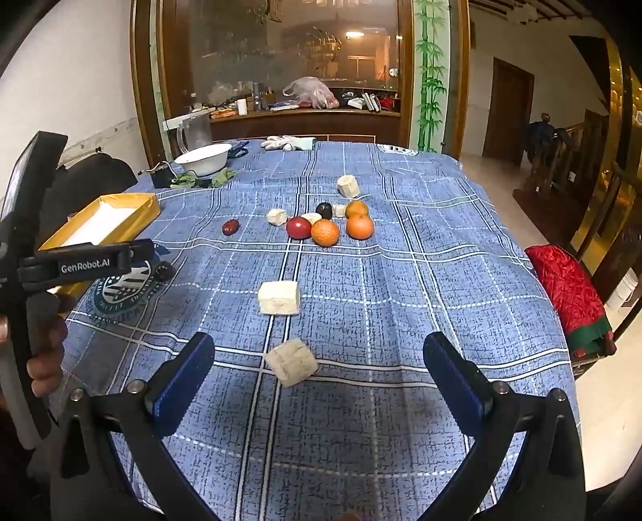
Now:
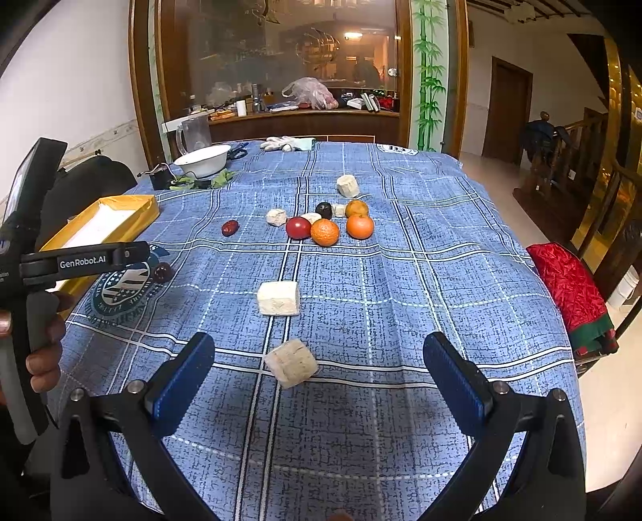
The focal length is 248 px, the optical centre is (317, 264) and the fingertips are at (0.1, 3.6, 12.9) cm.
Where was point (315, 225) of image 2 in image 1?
[316, 225]
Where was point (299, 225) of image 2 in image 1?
[300, 225]
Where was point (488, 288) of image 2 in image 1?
[486, 289]
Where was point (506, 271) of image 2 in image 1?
[505, 272]
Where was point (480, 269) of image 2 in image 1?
[478, 270]
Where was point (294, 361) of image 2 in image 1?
[294, 360]
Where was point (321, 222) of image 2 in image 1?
[322, 222]
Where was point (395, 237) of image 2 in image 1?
[395, 238]
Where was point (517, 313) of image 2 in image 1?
[514, 315]
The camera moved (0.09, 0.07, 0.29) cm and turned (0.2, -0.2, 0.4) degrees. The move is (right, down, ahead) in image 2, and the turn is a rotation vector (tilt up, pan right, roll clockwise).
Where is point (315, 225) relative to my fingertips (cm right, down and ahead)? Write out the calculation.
Same point in image 1: (316, 225)
Lens distortion: small
Without the rotation = (316, 225) rotated by (-0.2, 0.2, -0.4) degrees = (317, 226)
Shift in x = 317 - 315 = 2 px, too small to triangulate
Depth ≈ 29.0 cm
Right of the camera ≈ -0.3 cm
Down from the camera ≈ -4.7 cm
From the fingertips = (right, down, depth) - fingertips = (-0.3, -4.7, 29.0) - (0.1, 3.6, 12.9) = (-0.4, -8.3, 16.1) cm
Between the fingers? no
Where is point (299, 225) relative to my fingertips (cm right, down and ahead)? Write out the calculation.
Same point in image 1: (300, 225)
Lens distortion: small
Without the rotation = (300, 225) rotated by (-0.2, 0.2, -0.4) degrees = (301, 226)
Shift in x = 301 - 299 = 2 px, too small to triangulate
Depth ≈ 30.1 cm
Right of the camera = (x - centre x) * depth / focal length = (299 - 317) * 30.1 / 248 = -2.2 cm
Down from the camera = (y - centre y) * depth / focal length = (225 - 264) * 30.1 / 248 = -4.7 cm
From the fingertips = (right, down, depth) - fingertips = (-2.2, -4.7, 30.1) - (0.1, 3.6, 12.9) = (-2.3, -8.3, 17.2) cm
Between the fingers? no
